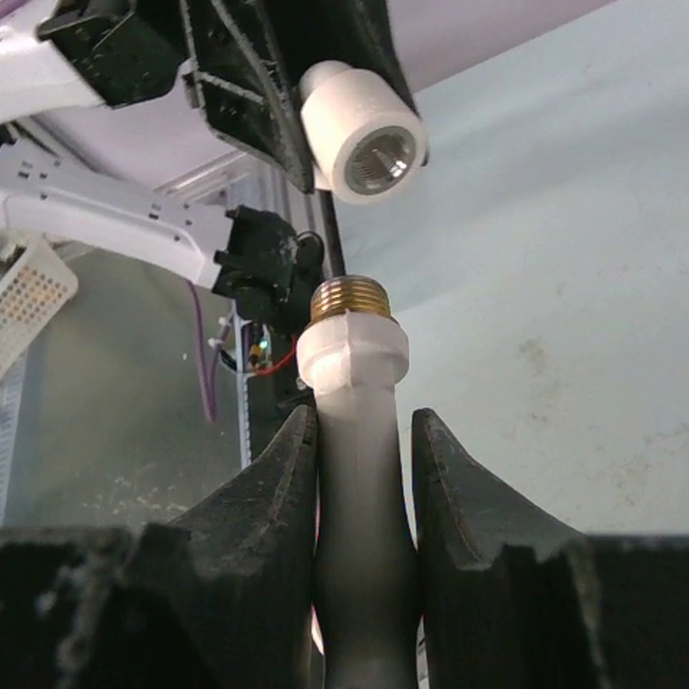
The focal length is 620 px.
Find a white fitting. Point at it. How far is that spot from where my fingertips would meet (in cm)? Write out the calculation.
Where the fingertips would meet: at (367, 419), depth ≈ 14.9 cm
White fitting: at (368, 139), depth ≈ 20.3 cm
Forward = object depth - fingertip depth = 20.3 - 14.9 = 5.4 cm
Right of the fingertips ≈ 0.0 cm
Down from the fingertips ≈ -8.5 cm
Distance = √(forward² + right² + down²) = √(5.4² + 0.0² + (-8.5)²) = 10.1 cm
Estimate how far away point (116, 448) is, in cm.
71.1
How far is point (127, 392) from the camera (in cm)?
74.3
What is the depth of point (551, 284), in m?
0.58
